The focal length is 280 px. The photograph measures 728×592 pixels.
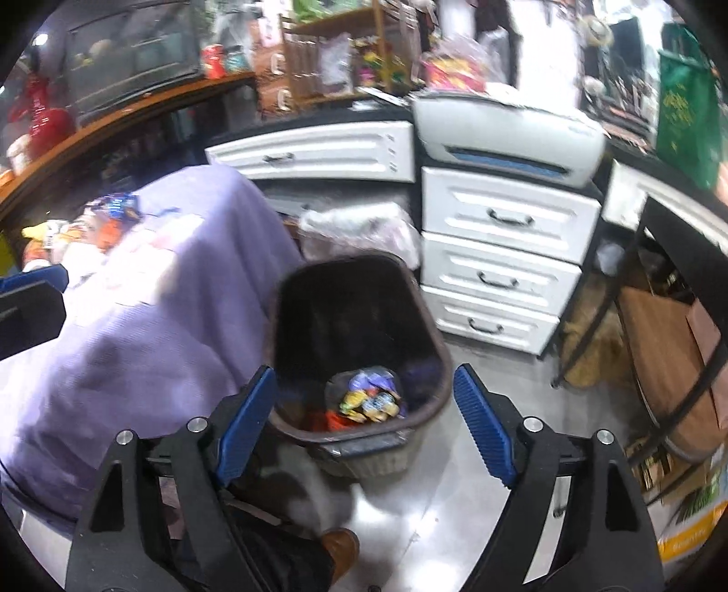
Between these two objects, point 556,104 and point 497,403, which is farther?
point 556,104

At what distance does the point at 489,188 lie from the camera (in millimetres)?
546

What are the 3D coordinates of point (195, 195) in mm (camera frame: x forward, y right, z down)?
(321, -234, -138)

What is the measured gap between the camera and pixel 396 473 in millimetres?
640

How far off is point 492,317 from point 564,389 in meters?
0.386

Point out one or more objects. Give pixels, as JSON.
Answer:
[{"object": "brown shoe", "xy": [341, 549]}, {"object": "wooden stool", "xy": [669, 364]}]

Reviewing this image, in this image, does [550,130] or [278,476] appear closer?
[550,130]

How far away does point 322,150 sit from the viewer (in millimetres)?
664

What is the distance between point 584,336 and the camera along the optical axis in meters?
0.575

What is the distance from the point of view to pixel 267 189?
1026 mm

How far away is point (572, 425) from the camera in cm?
62.4

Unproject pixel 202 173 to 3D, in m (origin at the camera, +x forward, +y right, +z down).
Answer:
(0.430, -0.304, -0.228)

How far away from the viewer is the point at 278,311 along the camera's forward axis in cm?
39.0

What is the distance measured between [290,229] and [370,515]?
2.980 feet

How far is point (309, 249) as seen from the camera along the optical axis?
86.3cm

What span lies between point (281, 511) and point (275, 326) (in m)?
0.603

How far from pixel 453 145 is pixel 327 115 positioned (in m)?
0.332

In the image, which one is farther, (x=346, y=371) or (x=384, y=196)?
(x=384, y=196)
